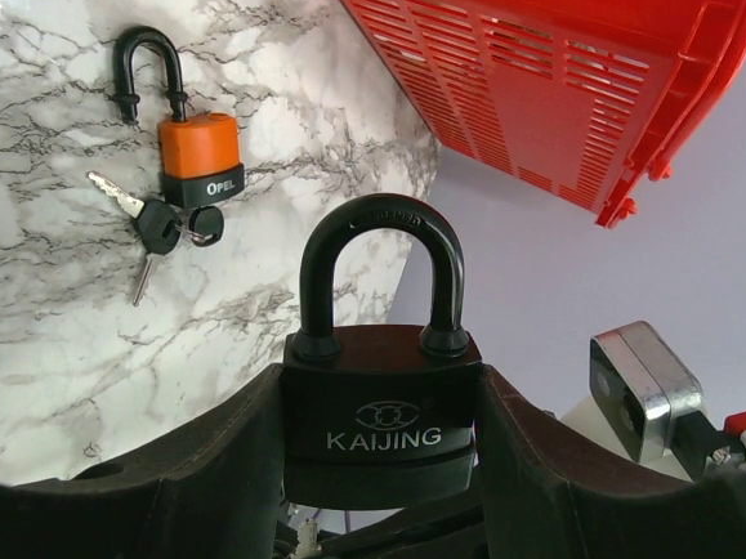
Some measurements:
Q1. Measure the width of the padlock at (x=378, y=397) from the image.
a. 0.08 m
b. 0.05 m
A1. b

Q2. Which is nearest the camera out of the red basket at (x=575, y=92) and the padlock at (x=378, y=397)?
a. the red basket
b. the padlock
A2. b

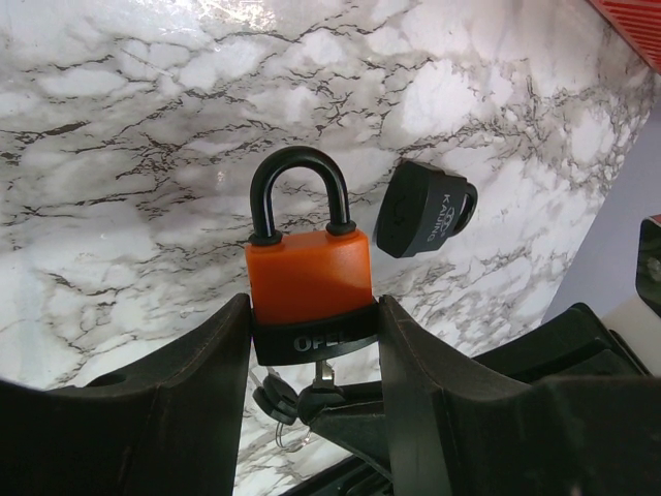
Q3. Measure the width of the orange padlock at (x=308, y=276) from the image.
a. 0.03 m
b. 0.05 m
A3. a

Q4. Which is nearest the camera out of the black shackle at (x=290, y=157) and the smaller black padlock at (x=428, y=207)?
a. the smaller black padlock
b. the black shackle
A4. b

